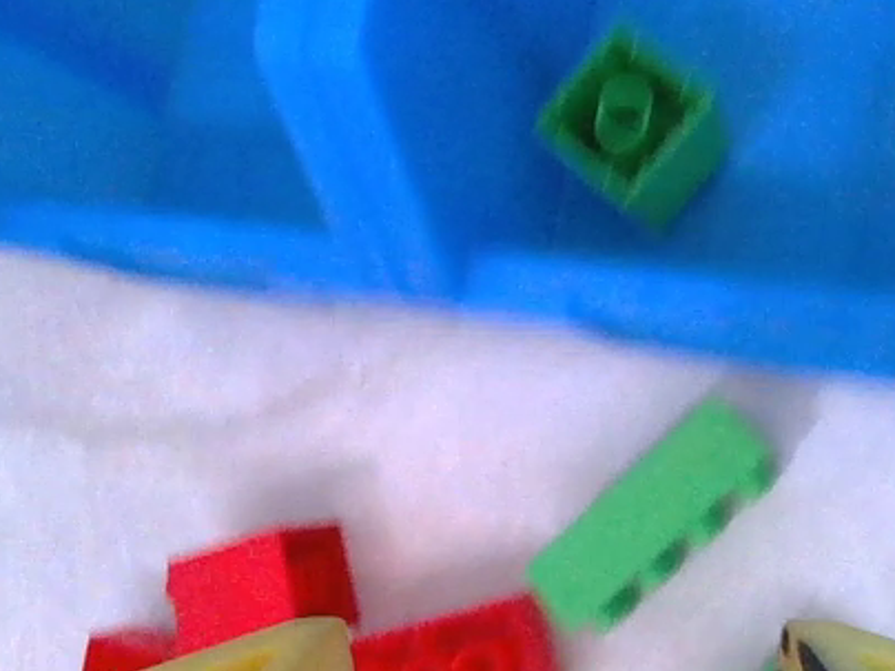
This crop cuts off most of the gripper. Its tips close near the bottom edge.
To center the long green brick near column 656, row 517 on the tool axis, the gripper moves 23 mm to the right and 55 mm down.
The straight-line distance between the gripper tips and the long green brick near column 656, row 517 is 114 mm.
